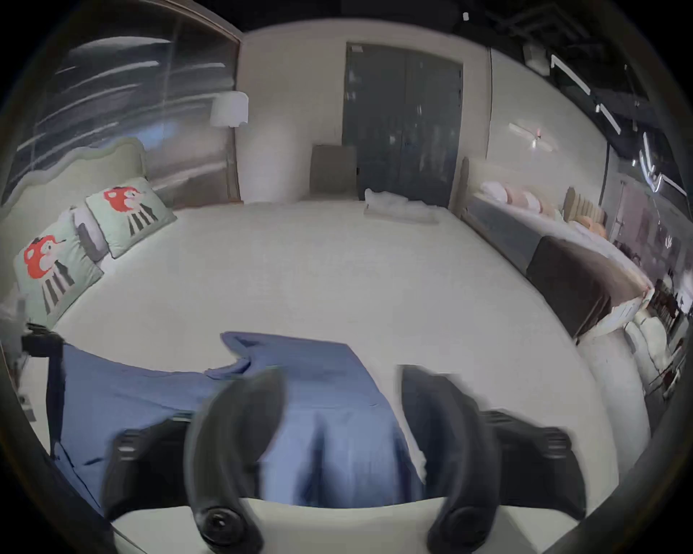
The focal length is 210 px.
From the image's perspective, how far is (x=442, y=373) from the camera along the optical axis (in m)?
0.236

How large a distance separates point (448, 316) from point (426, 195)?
2.525 metres

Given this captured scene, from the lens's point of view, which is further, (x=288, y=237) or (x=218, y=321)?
(x=288, y=237)

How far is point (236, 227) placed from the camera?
66.6 centimetres

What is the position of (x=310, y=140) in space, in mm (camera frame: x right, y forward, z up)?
(-424, 2026, 1613)

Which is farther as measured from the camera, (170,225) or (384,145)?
(384,145)

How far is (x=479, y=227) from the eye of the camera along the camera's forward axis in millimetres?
1919

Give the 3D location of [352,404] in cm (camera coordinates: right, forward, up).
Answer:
(0.5, 17.3, -12.0)

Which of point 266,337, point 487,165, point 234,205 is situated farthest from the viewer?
point 487,165

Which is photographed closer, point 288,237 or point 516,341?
point 516,341

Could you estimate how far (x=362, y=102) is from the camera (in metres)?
1.786

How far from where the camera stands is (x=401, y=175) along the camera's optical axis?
228.3 cm

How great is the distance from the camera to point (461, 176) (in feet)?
7.084

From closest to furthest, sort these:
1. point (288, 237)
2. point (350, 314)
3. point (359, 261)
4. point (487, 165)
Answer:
point (350, 314) < point (359, 261) < point (288, 237) < point (487, 165)

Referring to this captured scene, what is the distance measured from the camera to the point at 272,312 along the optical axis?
0.327m

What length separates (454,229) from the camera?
2.335 ft

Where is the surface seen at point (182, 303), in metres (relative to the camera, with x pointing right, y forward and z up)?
(-0.329, 0.325, -0.051)

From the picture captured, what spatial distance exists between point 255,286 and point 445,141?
8.943ft

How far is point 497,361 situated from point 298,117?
8.806 ft

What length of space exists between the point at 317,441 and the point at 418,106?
2847mm

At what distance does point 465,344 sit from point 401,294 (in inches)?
5.85

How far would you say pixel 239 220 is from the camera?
724 millimetres

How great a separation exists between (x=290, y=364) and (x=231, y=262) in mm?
362
